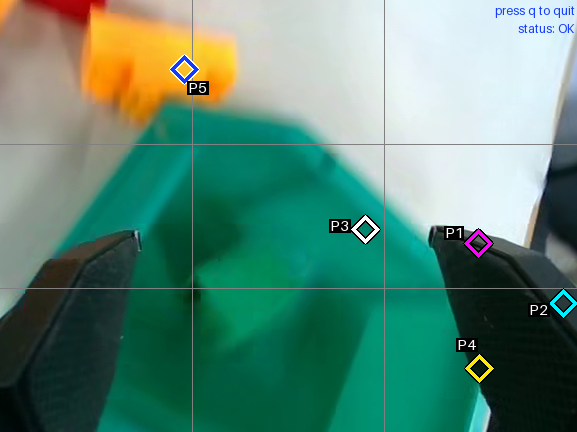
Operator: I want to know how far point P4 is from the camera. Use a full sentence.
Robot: Point P4 appears at a camera distance of 84 mm.
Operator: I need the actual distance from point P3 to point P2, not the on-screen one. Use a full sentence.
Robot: The real-world distance between point P3 and point P2 is approximately 105 mm.
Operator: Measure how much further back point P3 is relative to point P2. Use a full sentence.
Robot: The extra depth of point P3 over point P2 is 104 mm.
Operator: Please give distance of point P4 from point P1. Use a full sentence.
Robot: The segment joining point P4 and point P1 has a length of 24 mm.
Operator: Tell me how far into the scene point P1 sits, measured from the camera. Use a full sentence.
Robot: Point P1 lies at roughly 85 mm from the camera.
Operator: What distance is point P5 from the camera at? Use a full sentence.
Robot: Point P5 has a depth from the camera of 169 mm.
